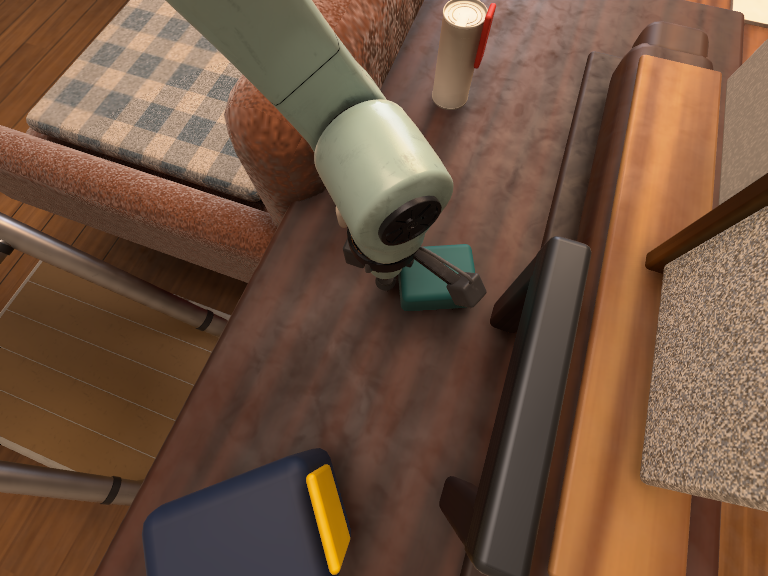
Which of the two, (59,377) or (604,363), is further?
(59,377)

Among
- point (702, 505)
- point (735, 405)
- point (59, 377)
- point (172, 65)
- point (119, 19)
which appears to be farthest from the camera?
point (59, 377)

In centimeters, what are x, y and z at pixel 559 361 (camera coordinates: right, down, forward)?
(12.7, 5.3, 26.9)

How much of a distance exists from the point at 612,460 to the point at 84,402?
1214 mm

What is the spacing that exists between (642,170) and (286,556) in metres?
0.51

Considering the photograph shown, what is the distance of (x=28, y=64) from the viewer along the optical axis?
1633 millimetres

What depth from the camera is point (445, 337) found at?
459mm

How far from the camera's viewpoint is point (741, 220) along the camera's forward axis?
28.2 cm

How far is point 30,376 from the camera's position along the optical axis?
1020 mm

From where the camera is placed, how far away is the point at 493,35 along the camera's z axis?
0.64 m

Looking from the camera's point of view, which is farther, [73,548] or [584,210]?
[73,548]

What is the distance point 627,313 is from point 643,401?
8.1 centimetres

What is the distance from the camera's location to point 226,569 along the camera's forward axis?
0.26m

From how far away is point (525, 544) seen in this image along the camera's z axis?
230 mm

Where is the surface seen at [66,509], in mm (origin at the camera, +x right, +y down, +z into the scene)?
(-879, 613, 1031)

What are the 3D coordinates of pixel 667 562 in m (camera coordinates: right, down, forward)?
(0.220, 0.213, 0.289)

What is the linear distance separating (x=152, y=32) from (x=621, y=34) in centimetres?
104.7

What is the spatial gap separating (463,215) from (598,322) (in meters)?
0.23

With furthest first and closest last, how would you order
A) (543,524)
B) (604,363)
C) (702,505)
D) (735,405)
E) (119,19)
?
1. (119,19)
2. (702,505)
3. (604,363)
4. (543,524)
5. (735,405)

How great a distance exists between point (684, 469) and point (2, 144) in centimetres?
113.0

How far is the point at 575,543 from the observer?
29.4 cm

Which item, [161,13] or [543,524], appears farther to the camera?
[161,13]

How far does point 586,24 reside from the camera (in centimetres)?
65.1
